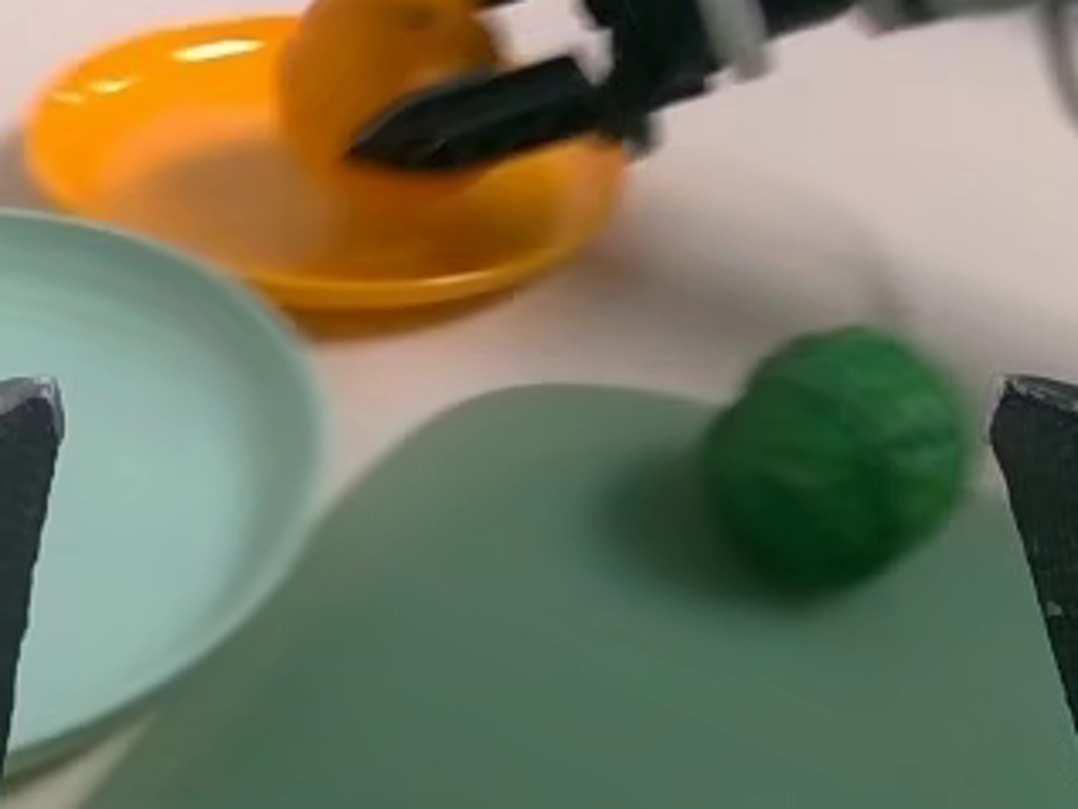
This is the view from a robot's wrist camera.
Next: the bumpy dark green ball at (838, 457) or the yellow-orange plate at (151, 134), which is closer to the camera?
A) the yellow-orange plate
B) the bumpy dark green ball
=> B
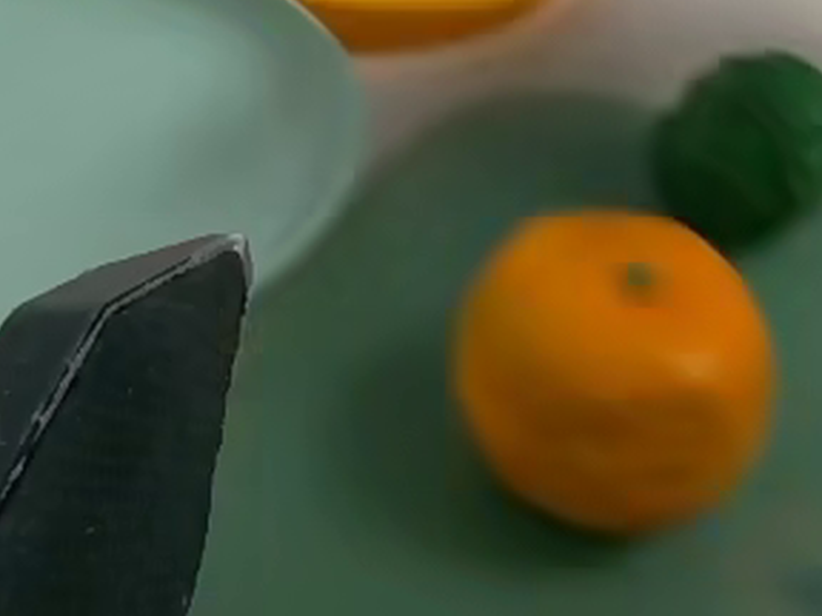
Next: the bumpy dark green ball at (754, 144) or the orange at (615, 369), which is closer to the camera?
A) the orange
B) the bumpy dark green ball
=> A
